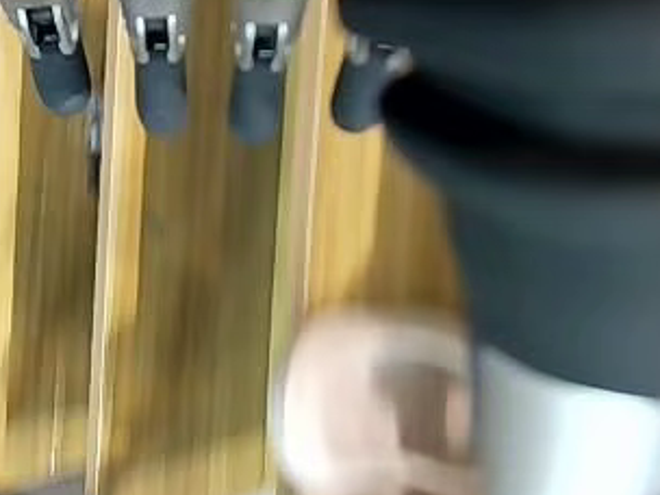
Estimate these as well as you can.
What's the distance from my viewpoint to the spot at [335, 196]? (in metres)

About 0.402 meters.

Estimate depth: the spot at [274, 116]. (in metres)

About 0.169 meters.

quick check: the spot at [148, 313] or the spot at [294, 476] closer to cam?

The spot at [294, 476].

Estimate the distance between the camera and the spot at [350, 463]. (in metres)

About 0.377 meters.

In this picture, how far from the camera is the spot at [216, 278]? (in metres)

About 0.558 meters.

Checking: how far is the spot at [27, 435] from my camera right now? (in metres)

About 0.612 meters.

